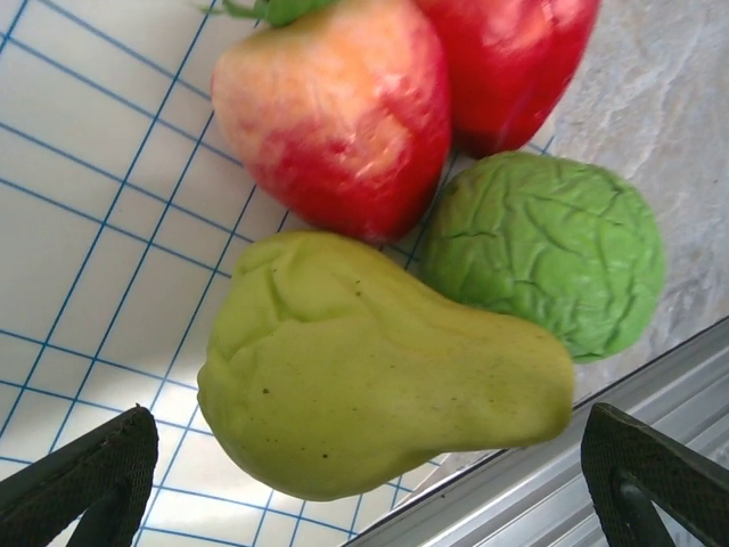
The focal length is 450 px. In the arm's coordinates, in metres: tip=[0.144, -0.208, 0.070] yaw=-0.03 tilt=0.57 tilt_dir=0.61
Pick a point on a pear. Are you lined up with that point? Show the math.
Pear: at (376, 364)
Going straight down, the gripper lands at: (369, 429)
Error right in the image ≈ -0.003 m
Error up in the image ≈ 0.019 m
Image right, in the arm's axes = (cos(yaw), sin(yaw)) = (cos(-0.03), sin(-0.03)) = (1.000, -0.030)
Image up, in the arm's axes = (-sin(yaw), cos(yaw)) = (0.030, 1.000)
Move = error right × image right + error up × image up = -0.003 × (1.000, -0.030) + 0.019 × (0.030, 1.000) = (-0.002, 0.019) m
Goal = tip + move = (0.144, -0.208) + (-0.002, 0.019) = (0.142, -0.189) m
Length of the move = √((-0.002)² + 0.019²) = 0.019 m
Lined up (within 0.02 m)? 0.019 < 0.02, so yes
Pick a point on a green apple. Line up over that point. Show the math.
Green apple: at (541, 256)
Going straight down, the gripper lands at: (369, 429)
Error right in the image ≈ 0.048 m
Error up in the image ≈ 0.034 m
Image right, in the arm's axes = (cos(yaw), sin(yaw)) = (cos(-0.03), sin(-0.03)) = (1.000, -0.030)
Image up, in the arm's axes = (-sin(yaw), cos(yaw)) = (0.030, 1.000)
Move = error right × image right + error up × image up = 0.048 × (1.000, -0.030) + 0.034 × (0.030, 1.000) = (0.049, 0.033) m
Goal = tip + move = (0.144, -0.208) + (0.049, 0.033) = (0.193, -0.175) m
Length of the move = √(0.049² + 0.033²) = 0.059 m
Lined up before the move (within 0.02 m)? 0.059 ≥ 0.02, so no
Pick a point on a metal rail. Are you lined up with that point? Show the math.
Metal rail: at (548, 500)
Going straight down, the gripper lands at: (369, 429)
Error right in the image ≈ 0.133 m
Error up in the image ≈ -0.099 m
Image right, in the arm's axes = (cos(yaw), sin(yaw)) = (cos(-0.03), sin(-0.03)) = (1.000, -0.030)
Image up, in the arm's axes = (-sin(yaw), cos(yaw)) = (0.030, 1.000)
Move = error right × image right + error up × image up = 0.133 × (1.000, -0.030) + (-0.099) × (0.030, 1.000) = (0.130, -0.103) m
Goal = tip + move = (0.144, -0.208) + (0.130, -0.103) = (0.274, -0.311) m
Length of the move = √(0.130² + (-0.103)²) = 0.166 m
Lined up (within 0.02 m)? 0.166 ≥ 0.02, so no
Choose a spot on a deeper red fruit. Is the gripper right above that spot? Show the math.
Deeper red fruit: at (513, 57)
Going straight down, the gripper lands at: (369, 429)
Error right in the image ≈ 0.052 m
Error up in the image ≈ 0.087 m
Image right, in the arm's axes = (cos(yaw), sin(yaw)) = (cos(-0.03), sin(-0.03)) = (1.000, -0.030)
Image up, in the arm's axes = (-sin(yaw), cos(yaw)) = (0.030, 1.000)
Move = error right × image right + error up × image up = 0.052 × (1.000, -0.030) + 0.087 × (0.030, 1.000) = (0.055, 0.085) m
Goal = tip + move = (0.144, -0.208) + (0.055, 0.085) = (0.199, -0.123) m
Length of the move = √(0.055² + 0.085²) = 0.101 m
Lined up (within 0.02 m)? 0.101 ≥ 0.02, so no
